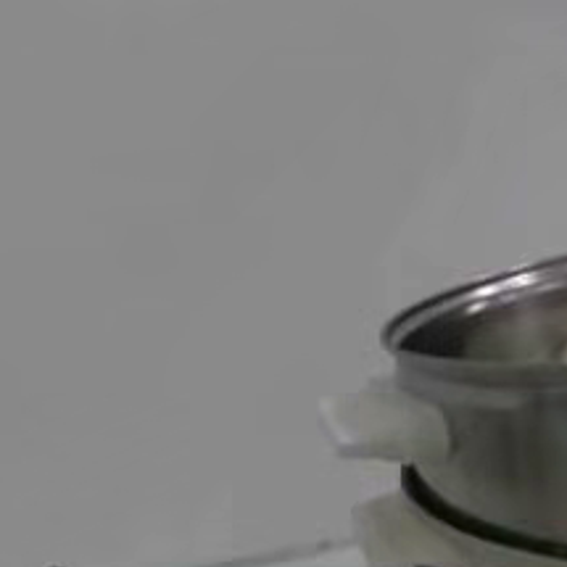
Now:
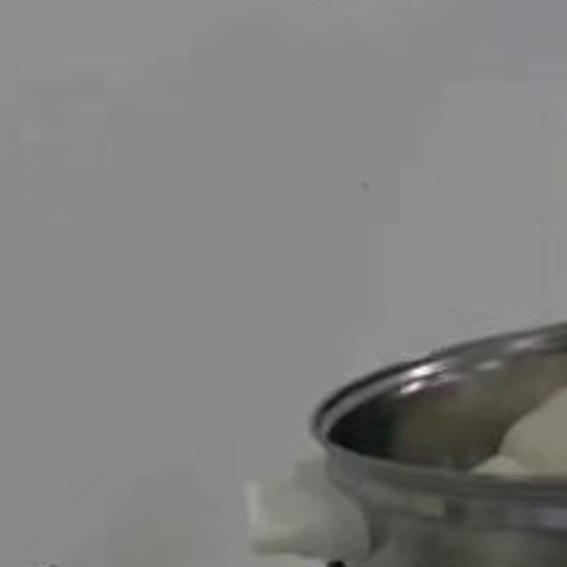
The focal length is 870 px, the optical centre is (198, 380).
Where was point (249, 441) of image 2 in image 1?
[301, 377]
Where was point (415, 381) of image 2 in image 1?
[479, 300]
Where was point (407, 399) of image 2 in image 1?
[473, 317]
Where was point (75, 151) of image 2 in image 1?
[123, 97]
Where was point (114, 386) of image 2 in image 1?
[169, 327]
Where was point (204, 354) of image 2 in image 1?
[255, 293]
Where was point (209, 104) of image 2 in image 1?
[254, 45]
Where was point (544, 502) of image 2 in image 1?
out of view
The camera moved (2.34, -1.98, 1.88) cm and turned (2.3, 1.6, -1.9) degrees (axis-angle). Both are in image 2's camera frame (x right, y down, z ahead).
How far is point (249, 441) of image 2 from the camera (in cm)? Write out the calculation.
In image 1: (301, 377)
Lens distortion: small
With the camera's turn undone = (301, 377) rotated by (-2.3, -1.6, 1.9) degrees = (276, 415)
Disparity in x = 276 - 249 = 27 px
Pixels from centre = 276 - 198 = 78 px
Depth = (focal length × move right - pixels from centre × move ahead) / disparity = (870 × 2.34 - 78 × 1.88) / 27 = (2035.8 - 146.64) / 27 = 1889.16 / 27 = 70.0 cm
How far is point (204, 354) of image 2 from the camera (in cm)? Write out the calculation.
In image 1: (255, 293)
Lens distortion: small
With the camera's turn undone = (255, 293) rotated by (-2.3, -1.6, 1.9) degrees = (233, 330)
Disparity in x = 233 - 204 = 29 px
Pixels from centre = 233 - 198 = 35 px
Depth = (focal length × move right - pixels from centre × move ahead) / disparity = (870 × 2.34 - 35 × 1.88) / 29 = (2035.8 - 65.8) / 29 = 1970 / 29 = 67.9 cm
